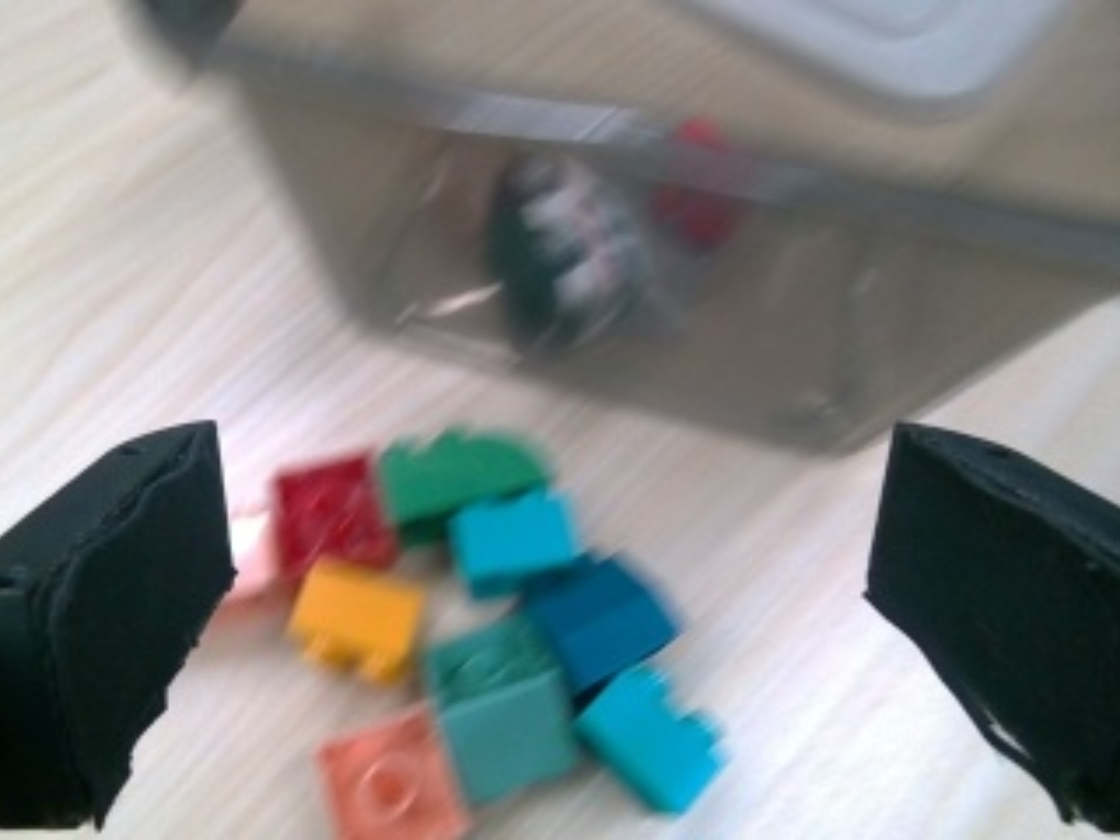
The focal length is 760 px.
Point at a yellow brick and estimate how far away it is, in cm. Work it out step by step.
Pixel: (355, 621)
Edges: (299, 602), (416, 640)
Size in pixels = sqrt((416 - 299)**2 + (640 - 602)**2) = 123 px
Actual size ~ 3.2 cm
Distance from the camera = focal length * actual size / size in pixels = 760 * 3.2 / 123 = 19.8 cm
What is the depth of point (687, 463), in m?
0.248
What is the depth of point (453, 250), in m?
0.220
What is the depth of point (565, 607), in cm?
20.6
